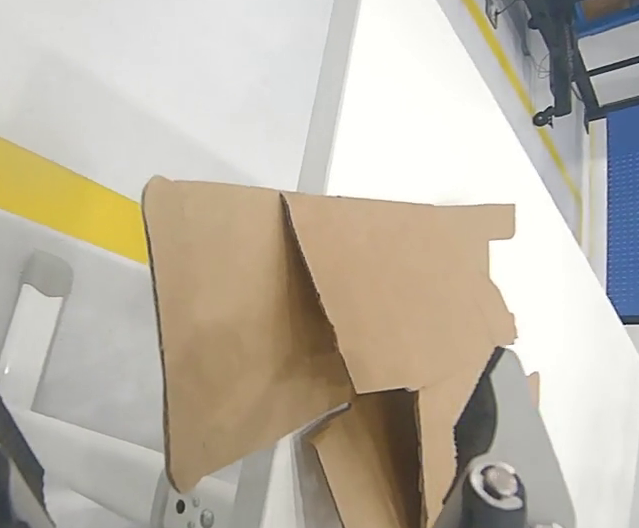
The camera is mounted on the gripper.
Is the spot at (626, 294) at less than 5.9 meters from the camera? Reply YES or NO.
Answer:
YES
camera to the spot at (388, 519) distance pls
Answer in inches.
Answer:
Close to 7.0 inches.
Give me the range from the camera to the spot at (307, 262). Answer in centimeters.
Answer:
About 15.8 centimeters from the camera.
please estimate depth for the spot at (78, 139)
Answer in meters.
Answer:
That's 0.740 meters.
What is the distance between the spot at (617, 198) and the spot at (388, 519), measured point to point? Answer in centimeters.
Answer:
About 390.0 centimeters.
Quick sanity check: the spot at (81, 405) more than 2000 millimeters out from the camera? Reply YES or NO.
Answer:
NO
